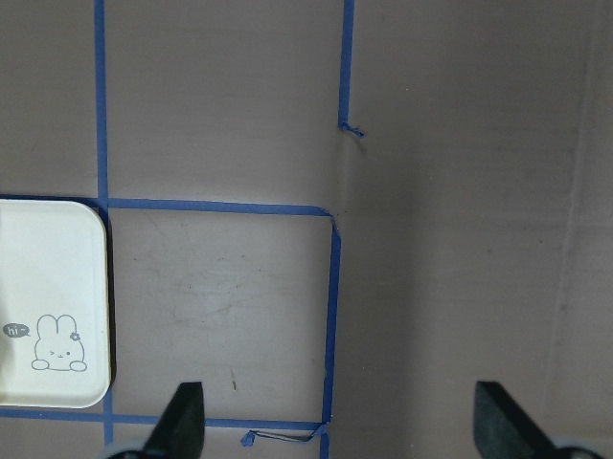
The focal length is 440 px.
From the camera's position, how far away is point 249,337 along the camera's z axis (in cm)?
47.7

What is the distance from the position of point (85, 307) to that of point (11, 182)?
148 mm

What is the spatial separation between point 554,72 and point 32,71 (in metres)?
0.514

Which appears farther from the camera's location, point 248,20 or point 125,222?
point 125,222

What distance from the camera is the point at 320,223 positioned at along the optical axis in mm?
458

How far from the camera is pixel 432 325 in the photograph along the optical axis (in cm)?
47.5

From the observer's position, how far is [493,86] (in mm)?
439

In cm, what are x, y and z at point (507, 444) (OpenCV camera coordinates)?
(5.5, 5.9, 12.2)

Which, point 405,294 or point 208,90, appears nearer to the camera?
point 208,90

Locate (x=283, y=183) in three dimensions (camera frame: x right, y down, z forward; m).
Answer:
(-0.025, -0.049, 0.452)

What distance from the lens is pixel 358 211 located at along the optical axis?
17.99 inches

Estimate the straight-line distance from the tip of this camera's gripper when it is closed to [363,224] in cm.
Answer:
30.9

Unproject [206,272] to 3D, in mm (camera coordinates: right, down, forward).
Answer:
(-107, 43, 466)

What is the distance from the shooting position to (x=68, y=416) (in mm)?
490

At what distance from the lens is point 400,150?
17.62 inches

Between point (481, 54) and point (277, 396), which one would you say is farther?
point (277, 396)

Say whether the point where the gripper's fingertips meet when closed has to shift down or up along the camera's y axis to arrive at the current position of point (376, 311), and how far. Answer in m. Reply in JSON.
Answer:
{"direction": "down", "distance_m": 0.028}

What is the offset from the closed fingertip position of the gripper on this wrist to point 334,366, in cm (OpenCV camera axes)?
(1.6, 9.0, 32.2)

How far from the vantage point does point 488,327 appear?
0.476 meters

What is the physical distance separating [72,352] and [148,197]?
0.190 metres

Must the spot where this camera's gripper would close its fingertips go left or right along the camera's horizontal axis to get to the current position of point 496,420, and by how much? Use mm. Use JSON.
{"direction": "right", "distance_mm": 42}

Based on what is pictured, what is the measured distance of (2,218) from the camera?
1.494 ft

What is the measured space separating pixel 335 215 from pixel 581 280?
0.270 metres

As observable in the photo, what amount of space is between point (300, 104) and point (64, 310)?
1.077 ft

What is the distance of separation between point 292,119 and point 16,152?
0.281m
